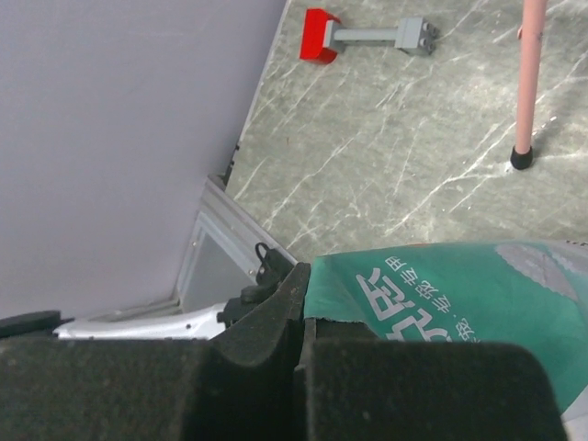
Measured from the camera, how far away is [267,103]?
0.626m

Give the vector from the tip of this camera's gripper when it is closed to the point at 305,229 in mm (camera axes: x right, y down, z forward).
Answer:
(12, -5, 443)

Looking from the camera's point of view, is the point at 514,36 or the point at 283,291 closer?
the point at 283,291

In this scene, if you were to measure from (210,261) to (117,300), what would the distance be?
0.191m

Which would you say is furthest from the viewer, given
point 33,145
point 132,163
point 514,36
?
point 132,163

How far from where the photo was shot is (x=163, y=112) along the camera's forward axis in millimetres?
605

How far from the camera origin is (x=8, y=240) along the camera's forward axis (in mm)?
576

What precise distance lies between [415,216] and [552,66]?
207 mm

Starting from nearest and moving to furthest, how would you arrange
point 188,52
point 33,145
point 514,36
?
point 514,36, point 33,145, point 188,52

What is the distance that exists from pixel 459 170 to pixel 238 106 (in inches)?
15.59

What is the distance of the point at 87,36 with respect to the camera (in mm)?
488

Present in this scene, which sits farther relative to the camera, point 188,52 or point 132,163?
point 132,163

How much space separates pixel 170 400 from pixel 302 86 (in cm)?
58.3

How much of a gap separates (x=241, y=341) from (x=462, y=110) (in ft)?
1.384

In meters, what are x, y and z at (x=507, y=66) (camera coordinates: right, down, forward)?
(0.218, -0.157, 0.387)

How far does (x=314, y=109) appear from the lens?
562mm

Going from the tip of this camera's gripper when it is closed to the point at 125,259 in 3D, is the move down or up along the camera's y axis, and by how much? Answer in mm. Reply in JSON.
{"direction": "down", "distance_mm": 51}

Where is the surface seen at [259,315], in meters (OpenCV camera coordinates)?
(-0.008, 0.022, 0.093)

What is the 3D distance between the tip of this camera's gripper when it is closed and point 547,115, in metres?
0.345

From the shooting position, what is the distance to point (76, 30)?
0.478 meters

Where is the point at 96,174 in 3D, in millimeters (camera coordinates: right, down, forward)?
(-283, -67, 597)

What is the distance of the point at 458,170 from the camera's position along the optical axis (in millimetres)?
429

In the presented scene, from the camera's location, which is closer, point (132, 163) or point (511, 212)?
point (511, 212)

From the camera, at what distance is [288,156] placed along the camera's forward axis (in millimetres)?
603

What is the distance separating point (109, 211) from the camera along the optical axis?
2.125 feet

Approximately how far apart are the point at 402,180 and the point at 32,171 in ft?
1.560

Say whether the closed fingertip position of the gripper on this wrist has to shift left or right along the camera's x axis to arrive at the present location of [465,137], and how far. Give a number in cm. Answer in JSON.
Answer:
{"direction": "right", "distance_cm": 18.1}
